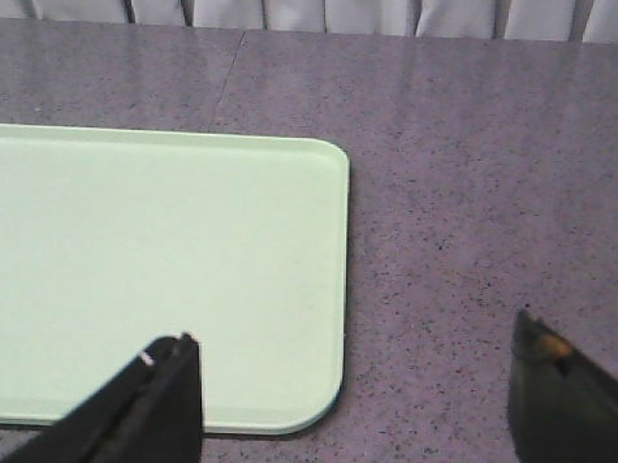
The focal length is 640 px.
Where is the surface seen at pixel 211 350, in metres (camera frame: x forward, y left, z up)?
(0.365, 0.054, -0.066)

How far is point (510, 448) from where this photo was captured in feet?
1.046

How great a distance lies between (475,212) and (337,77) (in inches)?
9.10

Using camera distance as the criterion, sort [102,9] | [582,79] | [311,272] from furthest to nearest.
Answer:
[102,9] > [582,79] > [311,272]

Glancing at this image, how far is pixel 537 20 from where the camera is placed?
675 millimetres

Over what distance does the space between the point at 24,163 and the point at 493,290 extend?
35.8 centimetres

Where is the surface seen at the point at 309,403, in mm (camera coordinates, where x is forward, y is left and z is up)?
(336, 0, -89)

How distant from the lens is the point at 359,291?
0.400 meters

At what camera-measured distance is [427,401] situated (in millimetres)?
340

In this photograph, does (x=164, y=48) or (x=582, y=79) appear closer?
(x=582, y=79)

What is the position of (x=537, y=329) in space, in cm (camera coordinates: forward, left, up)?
(10.9, -3.9, -1.7)

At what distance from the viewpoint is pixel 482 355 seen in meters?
0.361

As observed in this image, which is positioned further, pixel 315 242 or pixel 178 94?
pixel 178 94

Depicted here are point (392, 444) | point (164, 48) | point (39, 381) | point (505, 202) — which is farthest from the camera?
point (164, 48)

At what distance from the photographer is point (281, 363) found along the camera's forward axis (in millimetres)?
357

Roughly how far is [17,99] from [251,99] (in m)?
0.206

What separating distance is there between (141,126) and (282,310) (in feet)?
0.809

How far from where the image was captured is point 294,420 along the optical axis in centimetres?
32.2

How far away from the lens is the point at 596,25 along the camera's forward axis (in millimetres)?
676

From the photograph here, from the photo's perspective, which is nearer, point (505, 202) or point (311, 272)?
point (311, 272)

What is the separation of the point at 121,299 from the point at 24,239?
0.092 meters

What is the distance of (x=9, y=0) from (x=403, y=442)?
66.0 cm

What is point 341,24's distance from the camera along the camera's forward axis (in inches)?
27.27
